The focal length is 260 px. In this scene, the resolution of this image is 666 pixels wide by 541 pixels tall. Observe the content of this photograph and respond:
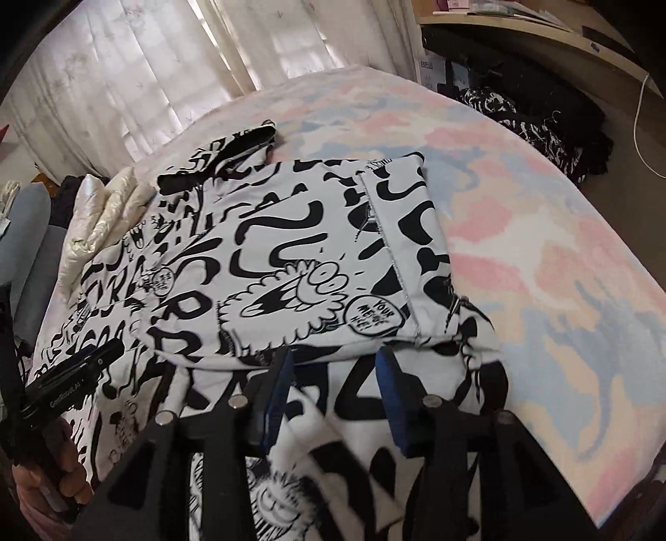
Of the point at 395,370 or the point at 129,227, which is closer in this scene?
the point at 395,370

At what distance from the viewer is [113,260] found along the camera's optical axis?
0.37 meters

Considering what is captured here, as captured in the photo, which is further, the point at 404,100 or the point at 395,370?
the point at 404,100

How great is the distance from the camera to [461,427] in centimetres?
6.2

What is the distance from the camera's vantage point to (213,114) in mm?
871

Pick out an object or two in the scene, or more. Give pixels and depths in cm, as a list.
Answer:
- bed (540,234): 19.0 cm

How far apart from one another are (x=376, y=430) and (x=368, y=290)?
0.11 m

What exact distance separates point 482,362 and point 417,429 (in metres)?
0.08

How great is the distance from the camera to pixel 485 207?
0.23 meters

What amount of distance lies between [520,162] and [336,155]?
27.7 centimetres

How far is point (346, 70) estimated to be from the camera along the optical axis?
0.74 metres

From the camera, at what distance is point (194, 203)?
39.3 centimetres

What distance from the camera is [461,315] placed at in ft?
0.49

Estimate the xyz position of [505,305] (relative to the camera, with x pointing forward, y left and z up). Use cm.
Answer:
(16.7, -13.4, -1.4)

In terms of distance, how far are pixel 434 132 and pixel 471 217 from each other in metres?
0.21

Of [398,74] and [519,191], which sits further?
[398,74]

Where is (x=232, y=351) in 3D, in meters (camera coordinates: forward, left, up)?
(0.201, 0.086, -0.054)

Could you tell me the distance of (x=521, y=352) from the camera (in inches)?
5.63
